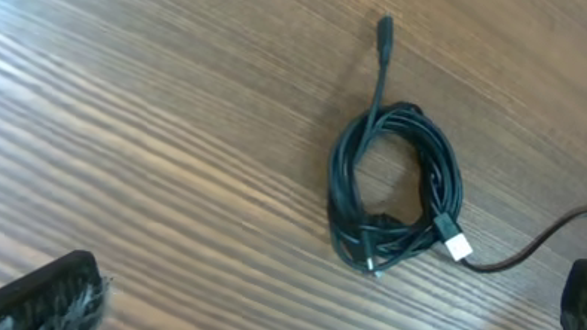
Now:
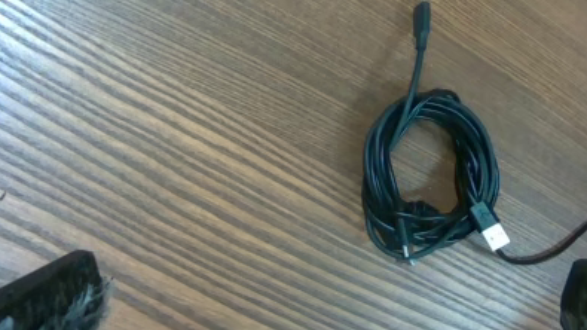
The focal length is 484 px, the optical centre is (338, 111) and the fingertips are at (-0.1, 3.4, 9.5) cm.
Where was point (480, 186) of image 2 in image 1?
[444, 197]
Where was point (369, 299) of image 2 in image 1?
[335, 312]
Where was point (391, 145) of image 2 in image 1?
[356, 158]
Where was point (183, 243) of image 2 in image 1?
[146, 261]
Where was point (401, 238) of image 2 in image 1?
[366, 251]
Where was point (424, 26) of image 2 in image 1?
[387, 40]
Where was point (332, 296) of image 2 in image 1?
[297, 310]
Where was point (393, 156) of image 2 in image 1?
[357, 169]
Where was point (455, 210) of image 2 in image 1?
[419, 221]
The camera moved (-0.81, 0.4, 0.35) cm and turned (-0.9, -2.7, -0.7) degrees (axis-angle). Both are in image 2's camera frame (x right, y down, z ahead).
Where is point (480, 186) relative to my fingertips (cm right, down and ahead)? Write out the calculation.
Same point in image 1: (444, 197)
Lens distortion: small, but the point shifts too little to triangulate reliably
Depth ≈ 30.5 cm
Right of the camera = (x − centre x) × depth ÷ focal length = (480 − 338) × 30.5 ÷ 484 = 8.9 cm
Down from the camera = (y − centre y) × depth ÷ focal length = (186 − 111) × 30.5 ÷ 484 = 4.7 cm
Offset = (right, down, depth) − fingertips = (8.9, 4.7, 30.5) − (-0.1, 3.4, 9.5) = (9.0, 1.3, 21.0) cm
Between the fingers? no
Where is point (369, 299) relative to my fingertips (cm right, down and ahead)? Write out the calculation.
Same point in image 1: (335, 312)
Lens distortion: small
Without the rotation = (335, 312) rotated by (0.9, 2.7, 0.7) degrees = (355, 303)
Parallax in x = 355 − 369 = -14 px
Pixels from centre = 355 − 338 = 17 px
Depth = (focal length × move right − pixels from centre × move ahead) ÷ parallax = (484 × (-0.81) − 17 × 0.35) ÷ (-14) = (-392.04 − 5.95) ÷ (-14) = -397.99 ÷ (-14) = 28.4 cm
Right of the camera = (x − centre x) × depth ÷ focal length = (369 − 338) × 28.4 ÷ 484 = 1.8 cm
Down from the camera = (y − centre y) × depth ÷ focal length = (299 − 111) × 28.4 ÷ 484 = 11.0 cm
Offset = (right, down, depth) − fingertips = (1.8, 11.0, 28.4) − (-0.1, 3.4, 9.5) = (1.9, 7.6, 18.9) cm
Between the fingers? no
